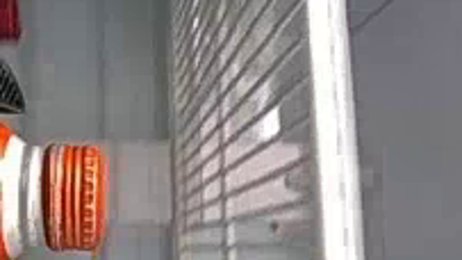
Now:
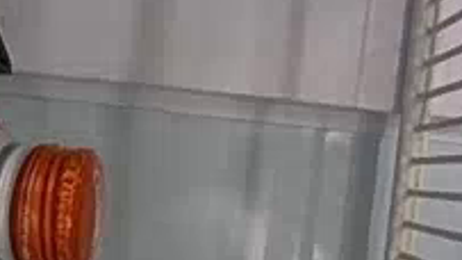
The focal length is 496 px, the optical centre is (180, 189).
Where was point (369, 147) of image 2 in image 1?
[166, 241]
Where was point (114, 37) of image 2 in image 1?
hidden
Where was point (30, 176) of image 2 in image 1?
moved
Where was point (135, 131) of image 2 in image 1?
[30, 249]
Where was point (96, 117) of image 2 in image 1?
hidden
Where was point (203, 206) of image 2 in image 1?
out of view
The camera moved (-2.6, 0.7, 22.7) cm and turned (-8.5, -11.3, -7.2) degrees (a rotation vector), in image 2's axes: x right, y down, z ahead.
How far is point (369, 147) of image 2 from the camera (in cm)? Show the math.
Match in image 1: (166, 241)
Lens distortion: small
With the camera's turn undone = (166, 241) rotated by (8.5, 11.3, 7.2) degrees = (263, 171)
Shift in x = 263 - 369 = -106 px
Pixels from centre = 263 - 180 = 83 px
Depth = (focal length * move right - pixels from centre * move ahead) / shift = (496 * (-2.6) - 83 * 22.7) / (-106) = (-1289.6 - 1884.1) / (-106) = -3173.7 / (-106) = 29.9 cm
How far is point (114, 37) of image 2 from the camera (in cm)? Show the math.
Match in image 1: hidden, so can't triangulate
Depth ~ 27.4 cm
